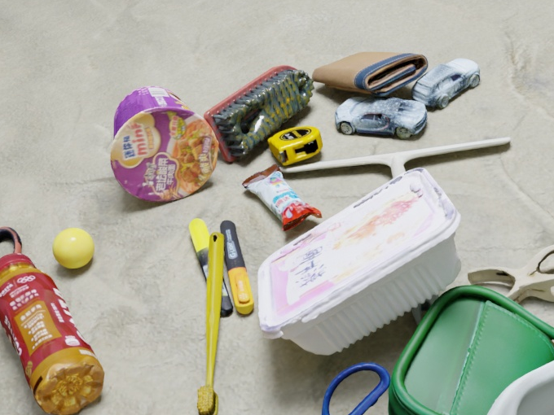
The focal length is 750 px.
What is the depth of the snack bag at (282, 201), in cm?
75.8
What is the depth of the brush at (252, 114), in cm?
85.9
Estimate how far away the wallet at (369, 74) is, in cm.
87.3
